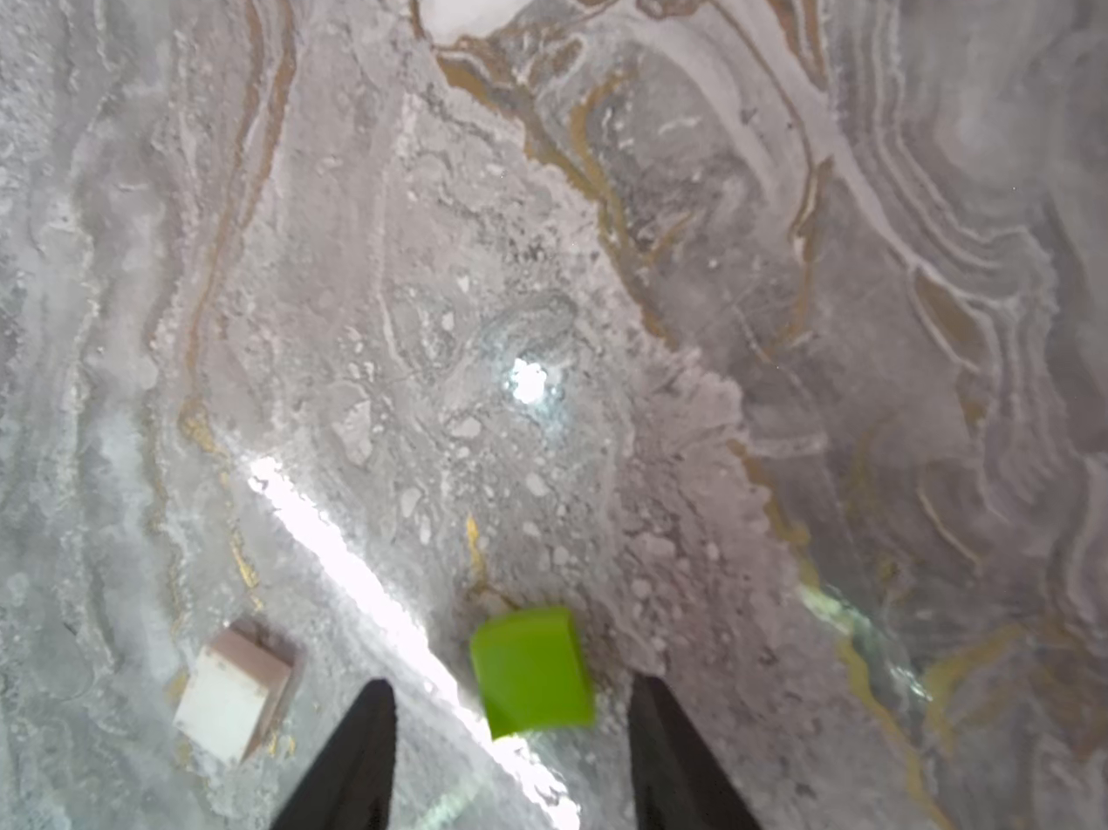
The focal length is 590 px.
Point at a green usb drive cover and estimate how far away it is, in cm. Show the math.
Location: (530, 669)
Edges: (478, 687), (585, 659)
Size in the image = √((585 - 478)² + (687 - 659)²) = 111 px
Real size ≈ 1.9 cm
Depth = focal length × real size / size in the image = 590 × 1.9 / 111 = 10.1 cm
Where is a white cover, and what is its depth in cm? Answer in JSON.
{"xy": [235, 695], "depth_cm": 11.0}
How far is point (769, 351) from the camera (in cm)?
9.5
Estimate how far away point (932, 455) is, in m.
0.09
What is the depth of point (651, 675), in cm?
9.3
